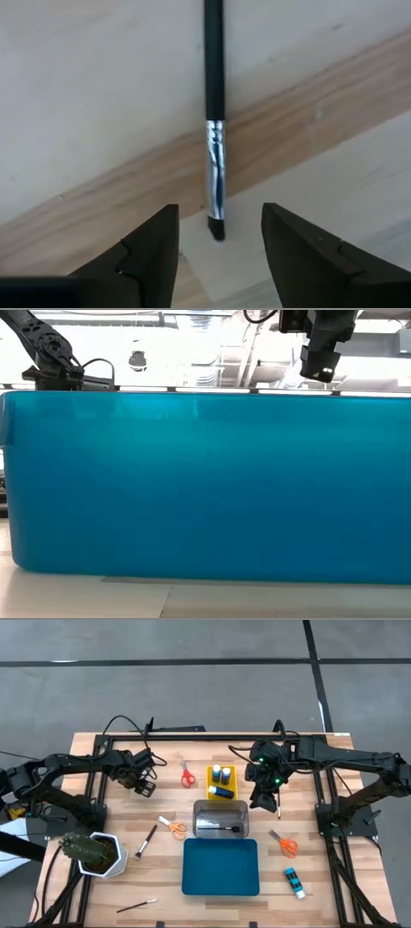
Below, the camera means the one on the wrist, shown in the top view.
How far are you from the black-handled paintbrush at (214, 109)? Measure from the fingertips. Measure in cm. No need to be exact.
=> Approximately 4 cm
